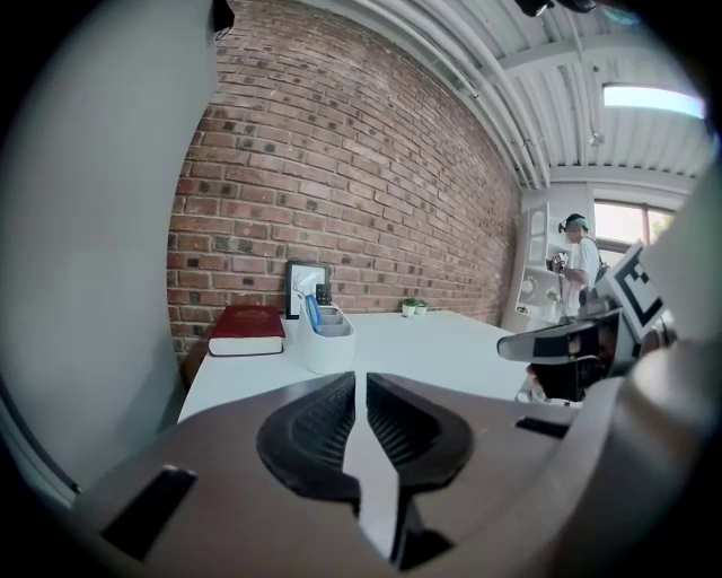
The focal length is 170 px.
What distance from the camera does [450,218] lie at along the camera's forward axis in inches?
38.70

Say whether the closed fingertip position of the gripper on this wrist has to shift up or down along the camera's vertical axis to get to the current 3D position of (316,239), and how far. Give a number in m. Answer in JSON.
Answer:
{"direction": "up", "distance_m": 0.235}

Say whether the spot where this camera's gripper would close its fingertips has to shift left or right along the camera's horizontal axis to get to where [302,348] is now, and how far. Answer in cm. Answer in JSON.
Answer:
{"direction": "left", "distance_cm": 13.4}

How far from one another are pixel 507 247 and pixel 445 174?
1.493m

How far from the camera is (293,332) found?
473mm

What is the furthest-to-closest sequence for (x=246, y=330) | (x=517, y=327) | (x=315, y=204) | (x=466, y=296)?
(x=517, y=327), (x=466, y=296), (x=315, y=204), (x=246, y=330)

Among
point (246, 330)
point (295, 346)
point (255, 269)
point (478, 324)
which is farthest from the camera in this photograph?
point (478, 324)

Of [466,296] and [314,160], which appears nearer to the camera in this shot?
[314,160]

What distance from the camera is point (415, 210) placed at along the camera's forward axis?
2.694 feet

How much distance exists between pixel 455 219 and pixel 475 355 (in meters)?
0.904

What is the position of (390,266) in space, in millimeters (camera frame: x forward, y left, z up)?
(810, -147, 105)

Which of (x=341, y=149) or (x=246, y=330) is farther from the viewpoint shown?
(x=341, y=149)

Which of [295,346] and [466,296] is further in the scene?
[466,296]

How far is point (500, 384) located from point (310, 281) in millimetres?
656

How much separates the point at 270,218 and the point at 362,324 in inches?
19.73

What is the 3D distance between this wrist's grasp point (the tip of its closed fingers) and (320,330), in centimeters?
21.3

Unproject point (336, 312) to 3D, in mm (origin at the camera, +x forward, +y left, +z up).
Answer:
(427, 60, -60)

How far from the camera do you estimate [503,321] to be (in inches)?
70.68

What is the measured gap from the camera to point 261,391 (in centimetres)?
23.6

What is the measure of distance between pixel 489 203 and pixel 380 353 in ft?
5.555

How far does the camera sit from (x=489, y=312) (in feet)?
5.486

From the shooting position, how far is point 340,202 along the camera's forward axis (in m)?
0.623

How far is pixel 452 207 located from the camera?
97.6cm

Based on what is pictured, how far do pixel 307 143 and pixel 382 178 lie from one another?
354 millimetres

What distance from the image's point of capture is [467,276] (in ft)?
4.017

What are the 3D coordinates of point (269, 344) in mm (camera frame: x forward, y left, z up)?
(335, 198, -122)

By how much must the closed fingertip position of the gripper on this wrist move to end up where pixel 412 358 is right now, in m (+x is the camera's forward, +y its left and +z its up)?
(0.320, -0.132, -0.135)
